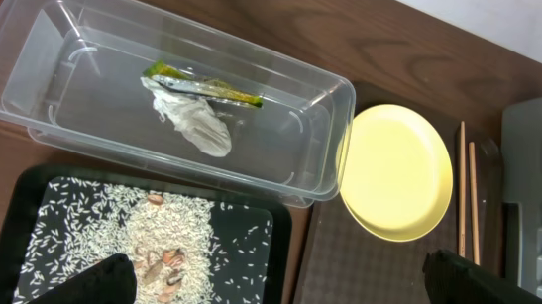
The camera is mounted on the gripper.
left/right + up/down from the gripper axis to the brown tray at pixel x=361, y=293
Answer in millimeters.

108 to the right, then 268 down

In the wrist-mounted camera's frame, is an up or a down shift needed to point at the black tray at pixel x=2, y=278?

down

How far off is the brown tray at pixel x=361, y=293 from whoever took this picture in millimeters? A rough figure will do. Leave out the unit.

411

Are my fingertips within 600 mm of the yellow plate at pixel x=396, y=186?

Yep

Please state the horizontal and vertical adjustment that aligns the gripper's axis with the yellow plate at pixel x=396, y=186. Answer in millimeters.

168 to the right, then 165 down

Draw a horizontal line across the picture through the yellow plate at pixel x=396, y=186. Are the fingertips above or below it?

Below

